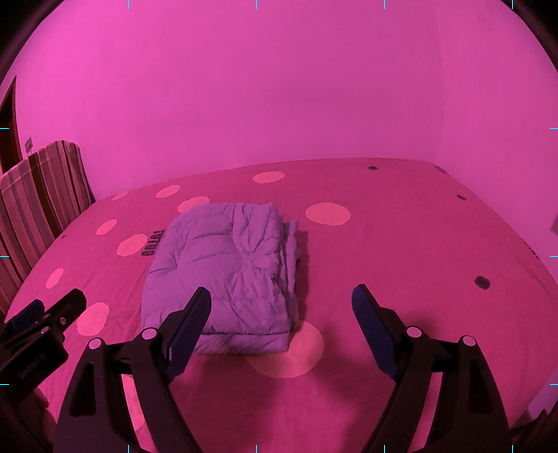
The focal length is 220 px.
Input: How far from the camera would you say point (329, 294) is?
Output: 31.9 cm
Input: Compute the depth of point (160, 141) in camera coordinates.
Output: 79.3 cm
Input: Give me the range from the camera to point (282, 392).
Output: 20.5 cm
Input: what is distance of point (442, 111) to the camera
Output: 63.5 cm
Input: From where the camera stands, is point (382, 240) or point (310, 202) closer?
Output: Point (382, 240)
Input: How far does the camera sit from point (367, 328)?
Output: 9.8 cm
